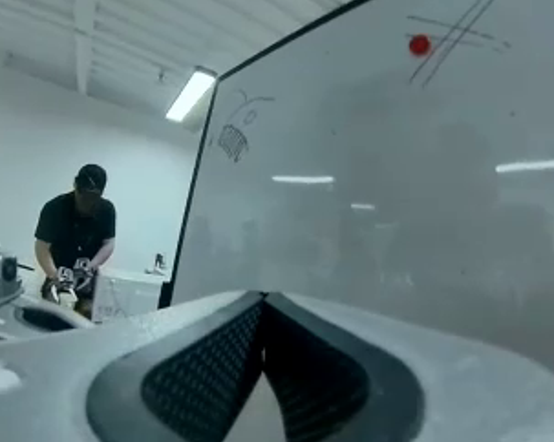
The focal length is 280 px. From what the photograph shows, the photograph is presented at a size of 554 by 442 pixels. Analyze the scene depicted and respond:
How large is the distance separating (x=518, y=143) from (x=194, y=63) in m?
2.833

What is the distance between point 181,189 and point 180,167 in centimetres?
30.7

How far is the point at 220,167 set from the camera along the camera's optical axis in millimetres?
614

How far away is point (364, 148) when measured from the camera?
362mm

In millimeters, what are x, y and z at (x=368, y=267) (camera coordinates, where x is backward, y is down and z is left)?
(-334, 59, -110)

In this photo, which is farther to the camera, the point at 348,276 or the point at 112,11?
the point at 112,11

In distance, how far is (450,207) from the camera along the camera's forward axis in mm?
276

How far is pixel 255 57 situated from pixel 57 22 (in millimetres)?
2790

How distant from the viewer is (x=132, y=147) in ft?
10.705

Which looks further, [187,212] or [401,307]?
[187,212]

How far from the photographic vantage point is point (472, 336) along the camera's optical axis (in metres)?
0.242

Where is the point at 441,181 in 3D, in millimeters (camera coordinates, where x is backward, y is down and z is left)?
(-286, -37, -186)

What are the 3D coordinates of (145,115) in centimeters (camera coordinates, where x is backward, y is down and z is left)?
(-334.7, -138.1, 182.0)

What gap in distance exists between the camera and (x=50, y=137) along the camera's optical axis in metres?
2.673

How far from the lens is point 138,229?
10.886 ft

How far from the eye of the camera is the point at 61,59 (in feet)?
7.796

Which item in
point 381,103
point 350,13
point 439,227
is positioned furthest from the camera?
point 350,13

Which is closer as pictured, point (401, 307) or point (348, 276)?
point (401, 307)

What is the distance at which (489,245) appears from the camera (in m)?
0.244

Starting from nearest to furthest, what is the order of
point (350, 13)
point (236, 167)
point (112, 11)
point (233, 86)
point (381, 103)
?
point (381, 103)
point (350, 13)
point (236, 167)
point (233, 86)
point (112, 11)

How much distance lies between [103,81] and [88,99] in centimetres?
32.4

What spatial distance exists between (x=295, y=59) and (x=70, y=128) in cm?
358.0

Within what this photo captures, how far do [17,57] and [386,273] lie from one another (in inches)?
177.32
